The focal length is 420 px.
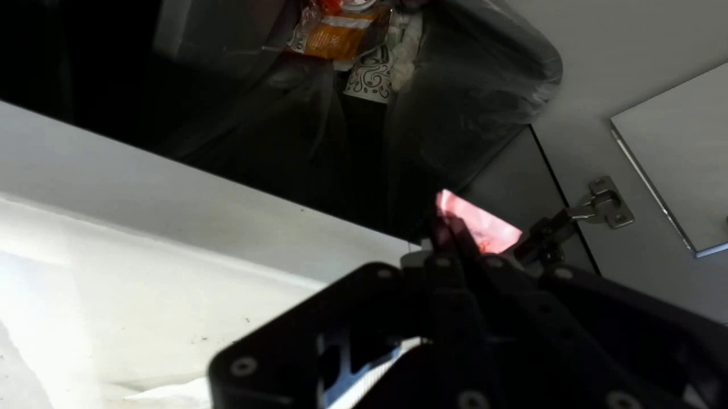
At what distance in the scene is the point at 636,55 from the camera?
16.62 inches

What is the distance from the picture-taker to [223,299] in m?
0.164

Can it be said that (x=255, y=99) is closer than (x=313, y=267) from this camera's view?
No

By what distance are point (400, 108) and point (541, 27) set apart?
0.662ft

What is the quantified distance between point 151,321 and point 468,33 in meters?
0.502

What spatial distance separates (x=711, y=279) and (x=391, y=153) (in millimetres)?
386

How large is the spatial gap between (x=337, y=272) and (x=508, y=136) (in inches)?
15.33

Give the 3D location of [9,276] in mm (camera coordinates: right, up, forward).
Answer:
(-122, -24, 143)

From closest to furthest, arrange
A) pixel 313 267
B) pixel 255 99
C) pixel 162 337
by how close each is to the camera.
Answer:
1. pixel 313 267
2. pixel 162 337
3. pixel 255 99

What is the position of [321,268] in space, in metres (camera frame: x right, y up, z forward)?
(-0.018, -0.025, 0.164)

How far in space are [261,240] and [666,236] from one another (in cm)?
33.0

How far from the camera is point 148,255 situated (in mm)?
143

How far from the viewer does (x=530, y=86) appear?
46.2 centimetres

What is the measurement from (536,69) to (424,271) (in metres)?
0.401

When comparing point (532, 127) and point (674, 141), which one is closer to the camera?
point (674, 141)

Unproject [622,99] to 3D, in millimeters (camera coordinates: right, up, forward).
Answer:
(252, 106, 412)

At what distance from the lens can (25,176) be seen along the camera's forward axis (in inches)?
5.05

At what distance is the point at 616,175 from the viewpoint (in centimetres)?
38.4

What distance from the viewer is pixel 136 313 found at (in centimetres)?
17.1

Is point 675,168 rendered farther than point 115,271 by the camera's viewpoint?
Yes

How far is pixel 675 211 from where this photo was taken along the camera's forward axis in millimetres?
337

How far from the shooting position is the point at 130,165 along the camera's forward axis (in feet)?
0.486

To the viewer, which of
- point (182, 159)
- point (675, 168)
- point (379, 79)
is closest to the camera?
point (675, 168)
